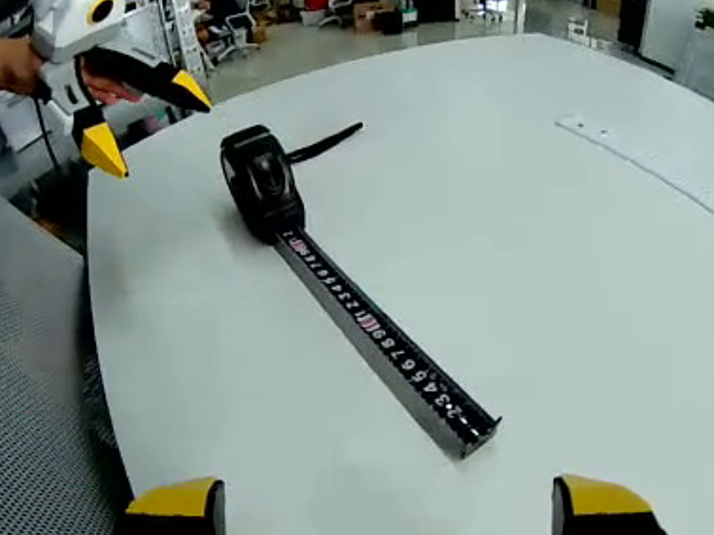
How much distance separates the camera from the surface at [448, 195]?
36.0 centimeters
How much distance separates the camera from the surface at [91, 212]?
44.1 centimeters
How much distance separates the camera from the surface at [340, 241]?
32.8 centimeters
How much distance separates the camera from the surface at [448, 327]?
25.3 centimeters
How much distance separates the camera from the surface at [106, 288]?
32.7 centimeters
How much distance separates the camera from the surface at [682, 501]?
14.0 centimeters
